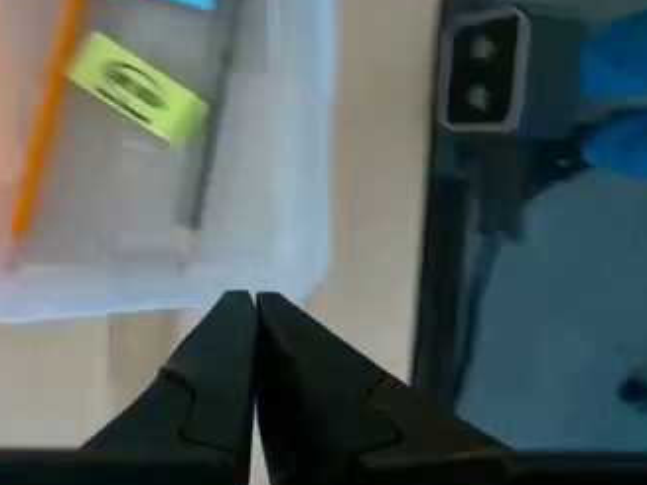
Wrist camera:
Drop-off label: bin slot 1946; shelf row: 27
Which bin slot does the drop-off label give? The drop-off label gives bin slot 1946.
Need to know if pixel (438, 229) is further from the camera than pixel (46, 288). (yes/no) yes
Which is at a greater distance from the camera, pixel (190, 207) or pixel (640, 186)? pixel (640, 186)
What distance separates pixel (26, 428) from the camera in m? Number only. 0.237
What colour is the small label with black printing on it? Yellow-green
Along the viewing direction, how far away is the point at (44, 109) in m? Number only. 0.217
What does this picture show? A black two-fingered gripper points at a light wooden surface, with a translucent plastic bin on the left and a dark device with a cable on the right.
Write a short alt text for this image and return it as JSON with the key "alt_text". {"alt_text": "A dark gripper over a table, beside a translucent bin holding a few items"}
